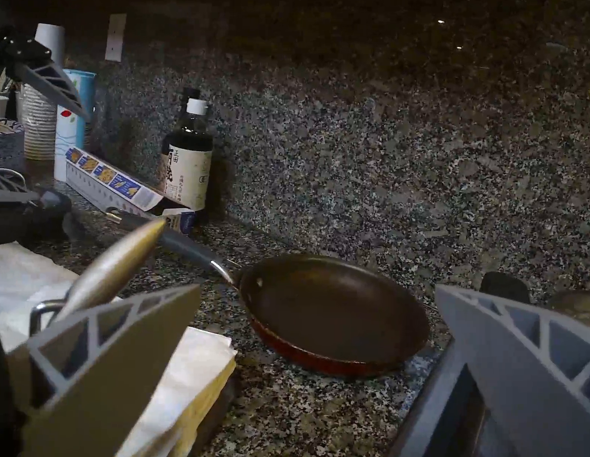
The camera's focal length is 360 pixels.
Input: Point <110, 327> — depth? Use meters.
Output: Estimated at 0.082 meters.
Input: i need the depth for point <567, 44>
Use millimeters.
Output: It's roughly 340 millimeters from the lens.
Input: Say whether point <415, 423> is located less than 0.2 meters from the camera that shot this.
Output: no
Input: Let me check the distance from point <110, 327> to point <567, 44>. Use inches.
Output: Somewhere around 19.4 inches.
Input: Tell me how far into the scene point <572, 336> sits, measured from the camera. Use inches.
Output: The depth is 2.7 inches.
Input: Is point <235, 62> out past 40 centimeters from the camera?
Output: yes
